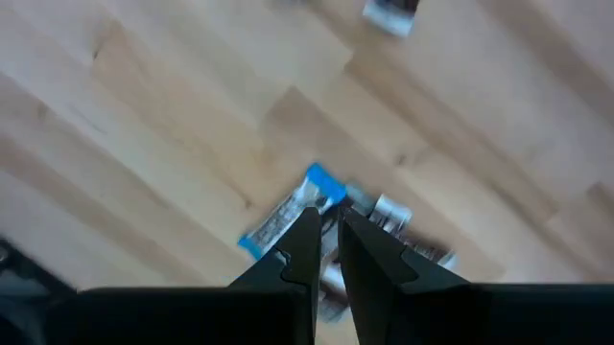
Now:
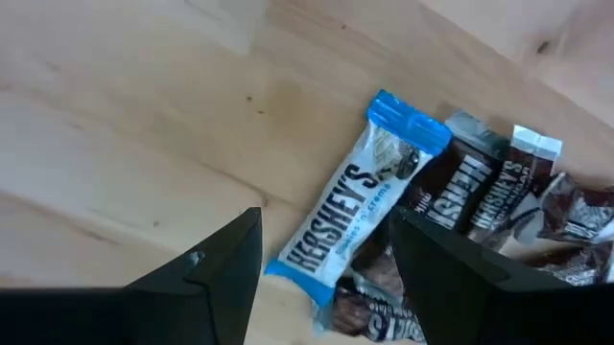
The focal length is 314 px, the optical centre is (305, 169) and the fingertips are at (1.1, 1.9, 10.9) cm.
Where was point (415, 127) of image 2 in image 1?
[328, 185]
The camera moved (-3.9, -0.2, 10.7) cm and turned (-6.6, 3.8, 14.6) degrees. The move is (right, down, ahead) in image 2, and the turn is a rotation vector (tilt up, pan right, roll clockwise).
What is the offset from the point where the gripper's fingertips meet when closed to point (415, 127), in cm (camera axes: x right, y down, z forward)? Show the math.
Same point in image 1: (328, 185)
Lens distortion: small
Corrected for the turn = (328, 185) rotated by (6.6, -3.8, -14.6) degrees = (306, 145)
Shift in x = 306 − 415 = -109 px
Pixels from centre = 306 − 305 = 1 px
Depth = (focal length × move right − pixels from centre × move ahead) / shift = (314 × (-3.9) − 1 × 10.7) / (-109) = (-1224.6 − 10.7) / (-109) = -1235.3 / (-109) = 11.3 cm
Right of the camera = (x − centre x) × depth / focal length = (415 − 305) × 11.3 / 314 = 4.0 cm
Down from the camera = (y − centre y) × depth / focal length = (127 − 169) × 11.3 / 314 = -1.5 cm
Offset = (right, down, depth) − fingertips = (4.0, -1.5, 11.3) − (1.1, 1.9, 10.9) = (2.9, -3.4, 0.4) cm
If I closed now, would that point be between the fingertips? no
